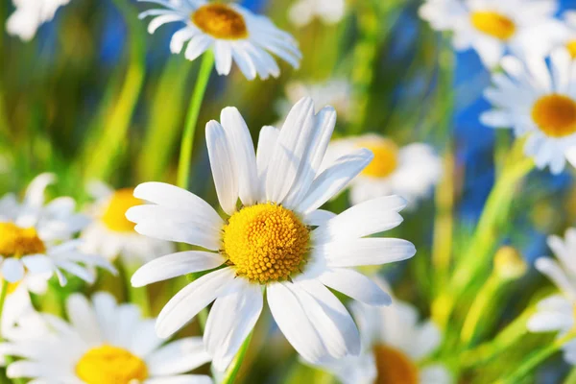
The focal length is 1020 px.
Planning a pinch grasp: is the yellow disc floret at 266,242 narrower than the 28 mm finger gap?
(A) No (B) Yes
B
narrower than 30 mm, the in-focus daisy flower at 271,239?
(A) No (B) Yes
A
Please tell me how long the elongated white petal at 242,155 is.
18 mm
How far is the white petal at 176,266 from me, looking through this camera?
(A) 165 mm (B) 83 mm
A
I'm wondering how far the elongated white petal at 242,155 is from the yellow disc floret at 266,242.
17 mm
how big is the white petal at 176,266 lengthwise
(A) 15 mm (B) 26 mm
A
